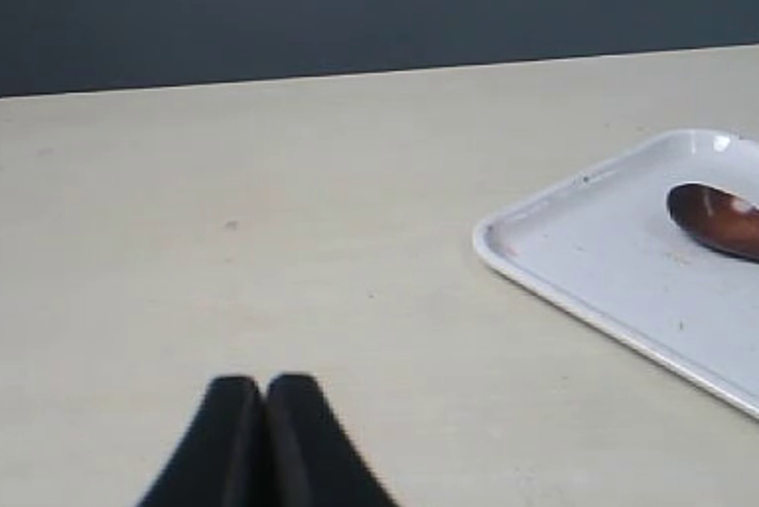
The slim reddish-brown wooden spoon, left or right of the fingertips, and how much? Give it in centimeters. Right by 23.4 centimetres
